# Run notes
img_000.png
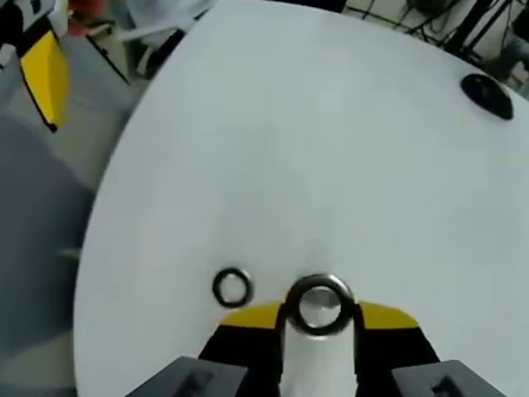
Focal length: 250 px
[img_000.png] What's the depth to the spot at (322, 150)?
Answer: 231 mm
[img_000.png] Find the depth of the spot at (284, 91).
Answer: 255 mm
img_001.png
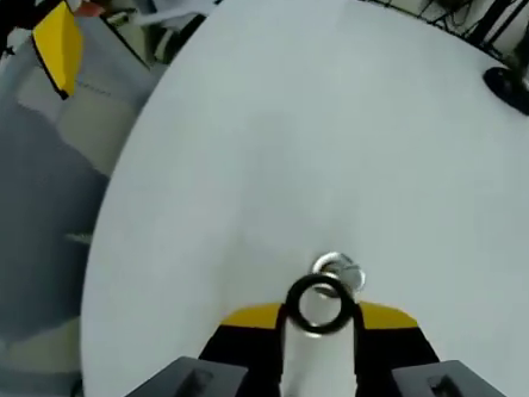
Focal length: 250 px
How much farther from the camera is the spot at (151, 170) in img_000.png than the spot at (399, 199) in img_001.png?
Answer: 31 mm
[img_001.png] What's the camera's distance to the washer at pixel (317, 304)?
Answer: 186 mm
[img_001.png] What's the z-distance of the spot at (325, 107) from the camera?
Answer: 230 mm
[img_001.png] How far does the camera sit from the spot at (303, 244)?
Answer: 199 mm
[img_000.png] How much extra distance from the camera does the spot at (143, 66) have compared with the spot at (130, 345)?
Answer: 571 mm
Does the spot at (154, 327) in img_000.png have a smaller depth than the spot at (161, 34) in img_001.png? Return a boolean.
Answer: true
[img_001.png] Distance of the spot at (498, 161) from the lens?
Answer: 199 mm
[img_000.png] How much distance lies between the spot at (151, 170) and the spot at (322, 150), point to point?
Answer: 167 mm
